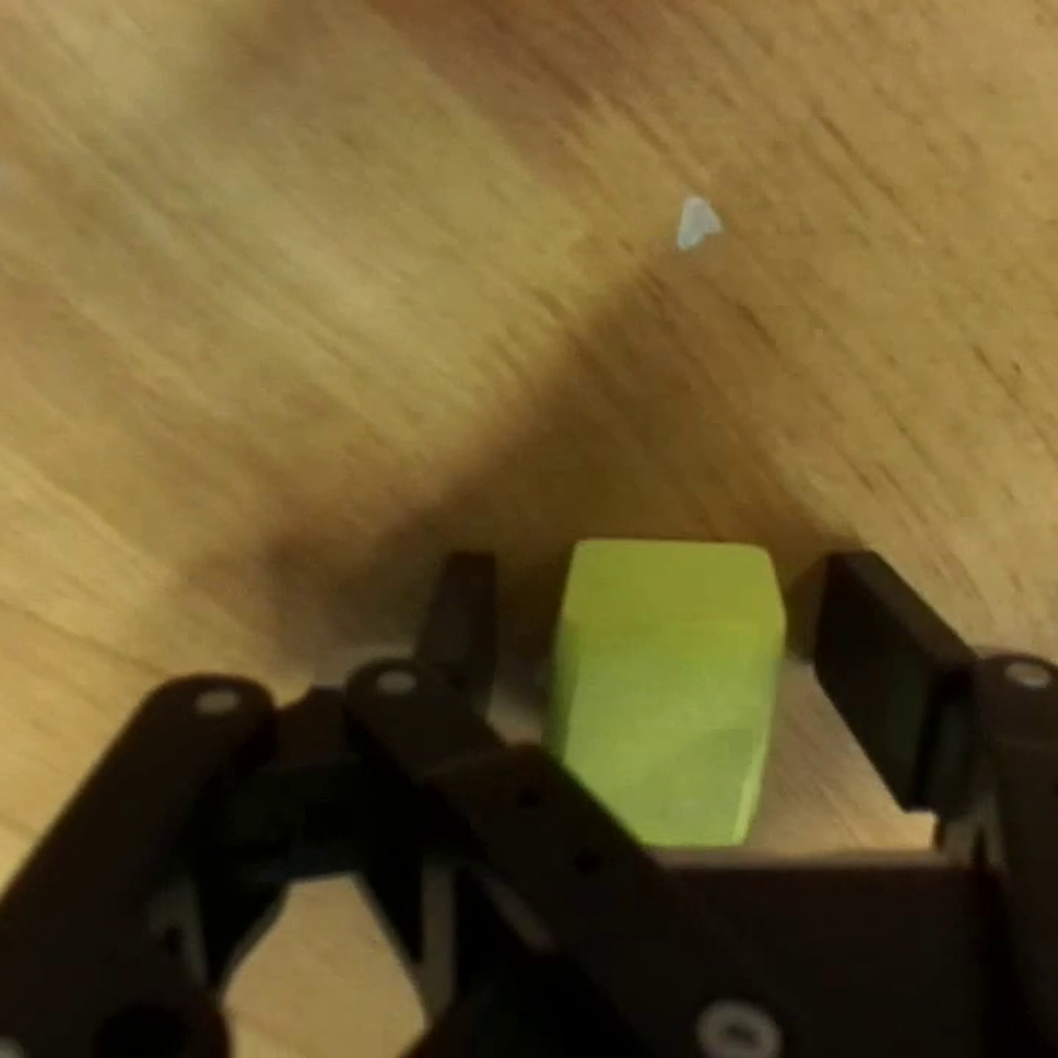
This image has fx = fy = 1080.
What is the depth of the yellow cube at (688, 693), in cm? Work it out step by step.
Physical size ≈ 3.0 cm
Edge pixels: (550, 683), (776, 700)
Apparent size = √((776 - 550)² + (700 - 683)²) = 227 px
Depth = focal length · physical size / apparent size = 1080 · 3.0 / 227 = 14.3 cm
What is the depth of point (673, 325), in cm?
14.9
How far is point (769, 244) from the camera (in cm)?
14.6
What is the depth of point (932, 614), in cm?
14.3
